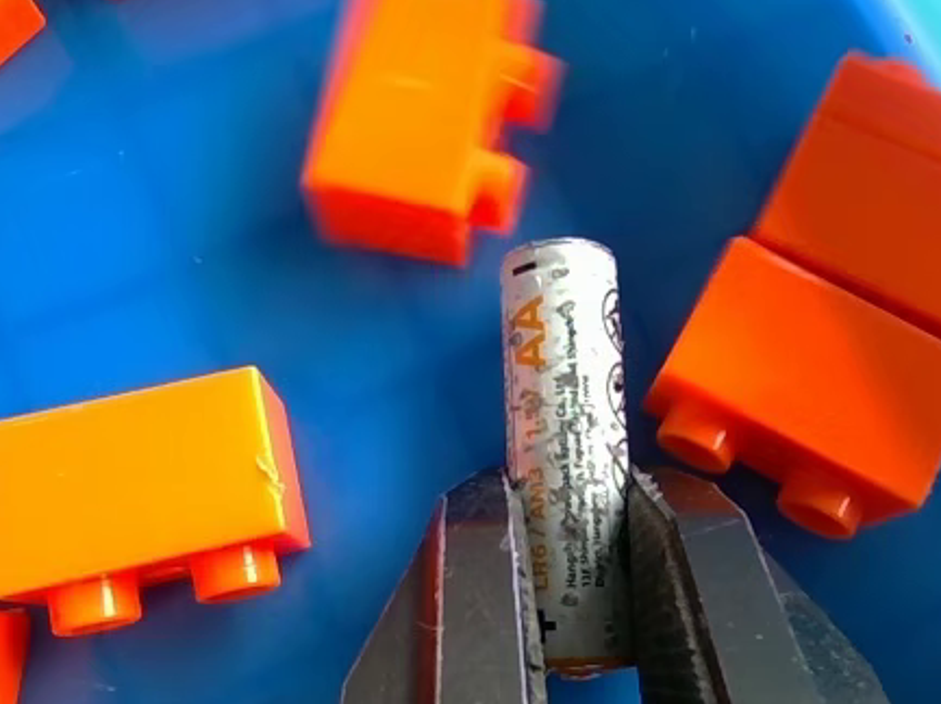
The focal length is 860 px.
At full length, the battery at column 566, row 372 measures close to 46 millimeters.
The battery at column 566, row 372 measures 13 millimeters across.
From the lens, the battery at column 566, row 372 is about 91 millimeters away.
